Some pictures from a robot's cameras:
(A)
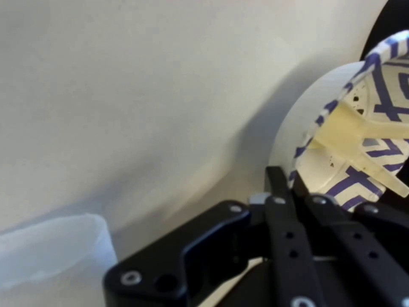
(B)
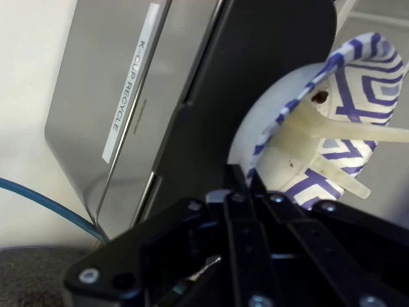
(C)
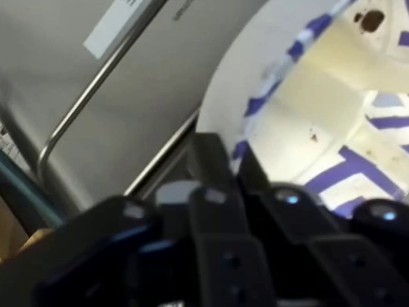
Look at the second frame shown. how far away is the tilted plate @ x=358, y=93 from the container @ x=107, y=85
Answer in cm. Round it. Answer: I'd say 18 cm.
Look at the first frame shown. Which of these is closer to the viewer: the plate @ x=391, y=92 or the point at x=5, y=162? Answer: I'd say the point at x=5, y=162.
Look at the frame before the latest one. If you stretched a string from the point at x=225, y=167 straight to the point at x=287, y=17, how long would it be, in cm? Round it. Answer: I get 10 cm.
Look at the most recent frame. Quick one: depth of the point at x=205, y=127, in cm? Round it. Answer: Its depth is about 18 cm.
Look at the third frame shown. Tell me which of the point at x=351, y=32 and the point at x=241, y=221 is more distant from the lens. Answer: That would be the point at x=351, y=32.
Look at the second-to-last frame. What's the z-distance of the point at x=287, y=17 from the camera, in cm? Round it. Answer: 19 cm.
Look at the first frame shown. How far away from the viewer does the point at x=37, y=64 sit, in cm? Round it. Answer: 9 cm or so.
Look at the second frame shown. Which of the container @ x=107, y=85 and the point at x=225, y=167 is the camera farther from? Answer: The container @ x=107, y=85.
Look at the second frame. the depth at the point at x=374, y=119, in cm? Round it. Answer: It's about 22 cm away.
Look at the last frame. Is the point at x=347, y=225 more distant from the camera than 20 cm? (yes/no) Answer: No.
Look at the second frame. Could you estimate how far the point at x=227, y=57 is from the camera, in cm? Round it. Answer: Looks like 18 cm.
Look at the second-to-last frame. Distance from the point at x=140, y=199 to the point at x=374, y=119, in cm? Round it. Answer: About 16 cm apart.
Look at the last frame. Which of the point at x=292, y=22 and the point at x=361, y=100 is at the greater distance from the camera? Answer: That would be the point at x=361, y=100.
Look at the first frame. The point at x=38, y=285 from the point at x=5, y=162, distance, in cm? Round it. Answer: Looks like 4 cm.
